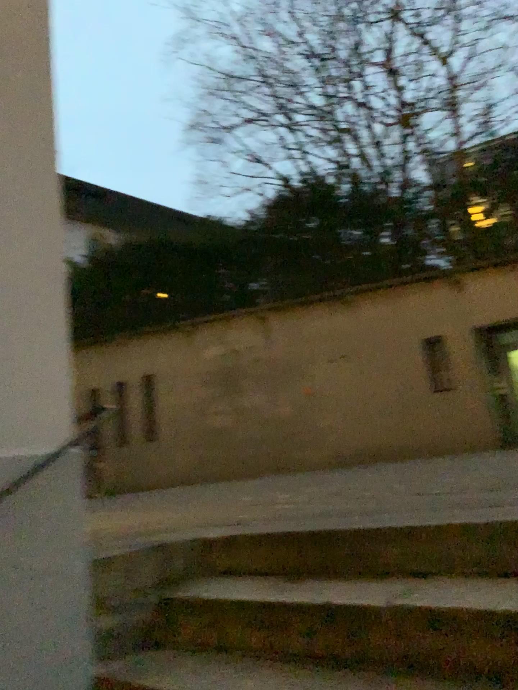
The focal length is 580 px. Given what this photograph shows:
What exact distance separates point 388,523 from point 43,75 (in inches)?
81.9

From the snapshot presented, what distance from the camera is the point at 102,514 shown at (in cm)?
251

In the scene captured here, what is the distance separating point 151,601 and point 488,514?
3.77ft

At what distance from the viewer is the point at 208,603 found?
2.06 meters

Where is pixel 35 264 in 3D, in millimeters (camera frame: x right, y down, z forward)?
(-771, -255, 1998)

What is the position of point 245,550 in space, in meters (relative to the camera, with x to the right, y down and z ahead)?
(-0.05, 0.81, 2.20)

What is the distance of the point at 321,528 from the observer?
201 centimetres

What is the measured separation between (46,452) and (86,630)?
0.61m

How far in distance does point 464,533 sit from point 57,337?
4.81ft

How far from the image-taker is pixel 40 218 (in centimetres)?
206

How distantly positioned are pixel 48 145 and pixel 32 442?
3.58 feet

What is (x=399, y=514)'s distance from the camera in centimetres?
211

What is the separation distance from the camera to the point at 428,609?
1.54 metres

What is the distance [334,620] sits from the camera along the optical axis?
1.73 metres

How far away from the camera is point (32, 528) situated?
1.85 metres

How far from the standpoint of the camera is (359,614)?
5.55 ft

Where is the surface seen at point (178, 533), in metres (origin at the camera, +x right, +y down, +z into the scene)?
(-0.32, 0.79, 2.32)
